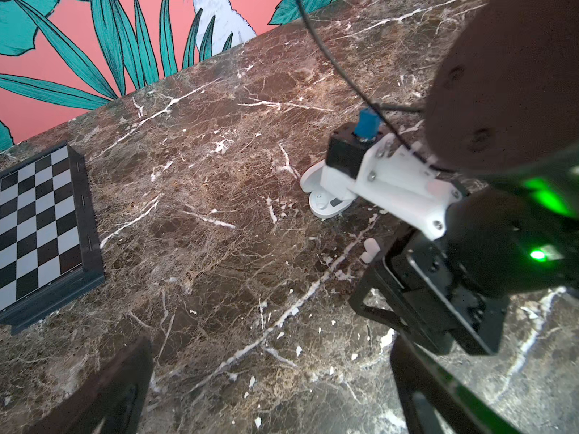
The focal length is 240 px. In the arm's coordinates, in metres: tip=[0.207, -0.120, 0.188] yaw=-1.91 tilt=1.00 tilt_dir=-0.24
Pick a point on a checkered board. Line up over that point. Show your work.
Checkered board: at (38, 252)
Spot straight below the gripper: (291, 357)
Error right in the picture ≈ -0.318 m
Error up in the picture ≈ 0.111 m
Picture right, in the arm's axes = (cos(yaw), sin(yaw)) = (cos(-1.91), sin(-1.91)) = (-0.333, -0.943)
Picture up, in the arm's axes = (-sin(yaw), cos(yaw)) = (0.943, -0.333)
Move = error right * picture right + error up * picture up = -0.318 * (-0.333, -0.943) + 0.111 * (0.943, -0.333) = (0.211, 0.263) m
New position = tip + move = (0.207, -0.120) + (0.211, 0.263) = (0.418, 0.143) m
Length of the move = sqrt(0.211^2 + 0.263^2) = 0.337 m
Already lined up (within 0.02 m)? 0.337 >= 0.02, so no
